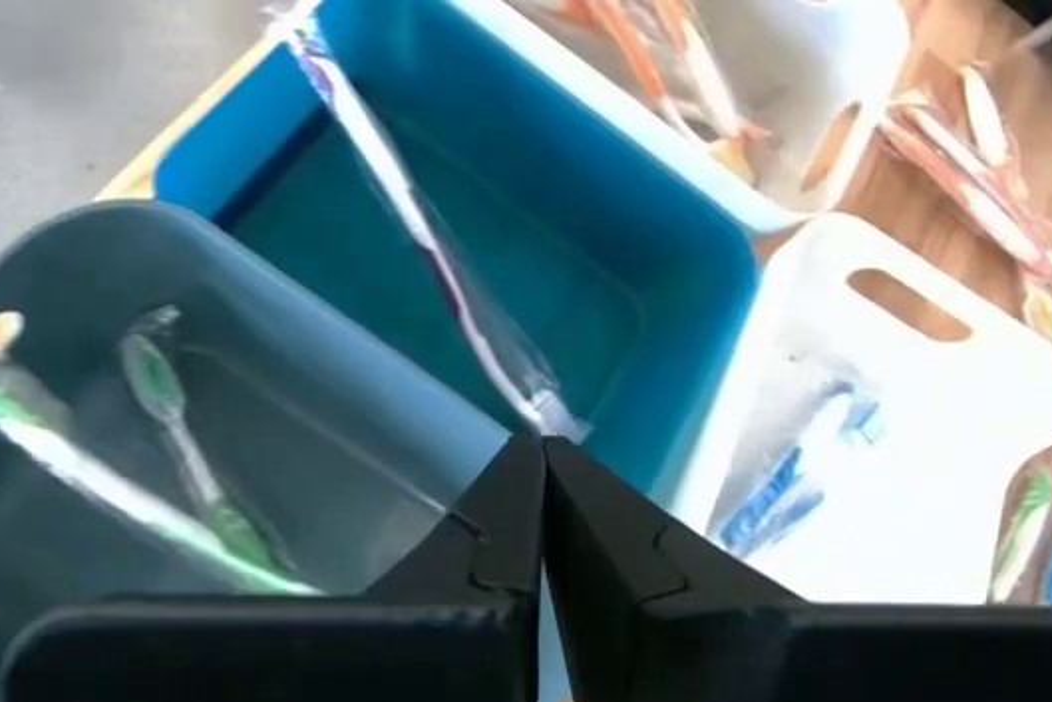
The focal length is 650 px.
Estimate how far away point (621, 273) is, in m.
0.30
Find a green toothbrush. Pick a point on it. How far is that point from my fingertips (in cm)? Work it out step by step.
Where the fingertips would meet: pixel (540, 475), depth ≈ 11.0 cm
Green toothbrush: pixel (148, 368), depth ≈ 21.9 cm
Forward = object depth - fingertip depth = 21.9 - 11.0 = 10.9 cm
Right of the fingertips ≈ -12.4 cm
Down from the fingertips ≈ -1.7 cm
Straight-line distance = √(forward² + right² + down²) = √(10.9² + (-12.4)² + (-1.7)²) = 16.6 cm
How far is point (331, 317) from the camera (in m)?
0.18
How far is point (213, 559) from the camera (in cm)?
19.1
